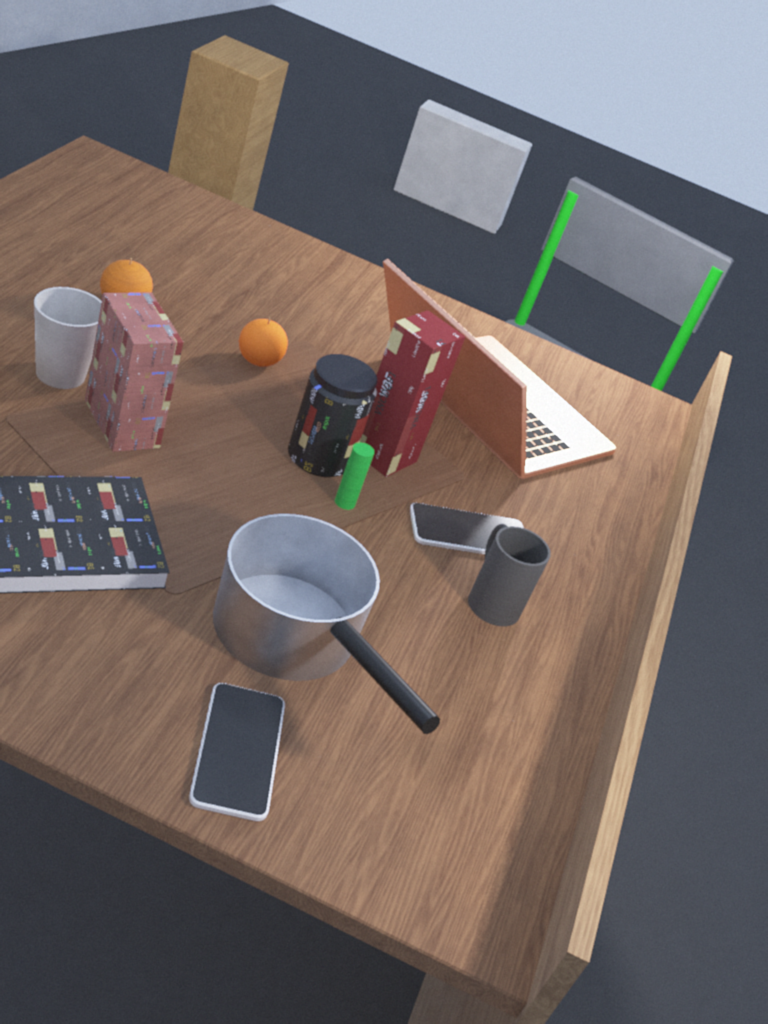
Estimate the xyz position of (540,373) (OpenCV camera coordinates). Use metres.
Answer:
(0.257, -0.228, 2.015)

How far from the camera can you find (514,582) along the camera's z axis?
1.457 metres

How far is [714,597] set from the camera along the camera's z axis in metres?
3.218

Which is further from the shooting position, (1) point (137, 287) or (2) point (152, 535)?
(1) point (137, 287)

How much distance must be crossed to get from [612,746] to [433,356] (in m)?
0.543

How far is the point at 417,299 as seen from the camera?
1728 mm

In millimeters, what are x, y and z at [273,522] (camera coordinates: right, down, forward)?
(-126, 12, 1393)

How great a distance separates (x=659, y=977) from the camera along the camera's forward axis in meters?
2.260

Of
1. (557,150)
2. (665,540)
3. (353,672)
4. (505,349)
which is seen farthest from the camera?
(557,150)

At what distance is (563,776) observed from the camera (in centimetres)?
134.3

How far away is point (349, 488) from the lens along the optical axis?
1566 millimetres

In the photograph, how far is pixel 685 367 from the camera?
4.188m

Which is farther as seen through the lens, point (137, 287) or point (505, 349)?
point (505, 349)

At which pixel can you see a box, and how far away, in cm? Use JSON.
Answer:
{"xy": [132, 370], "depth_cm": 146.7}

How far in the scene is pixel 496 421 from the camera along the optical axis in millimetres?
1723

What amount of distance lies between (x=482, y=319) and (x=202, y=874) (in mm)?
1082

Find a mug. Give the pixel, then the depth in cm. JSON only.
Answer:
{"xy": [508, 575], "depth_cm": 145.4}

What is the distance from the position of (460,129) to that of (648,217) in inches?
70.27

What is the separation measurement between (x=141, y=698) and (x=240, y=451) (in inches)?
17.93
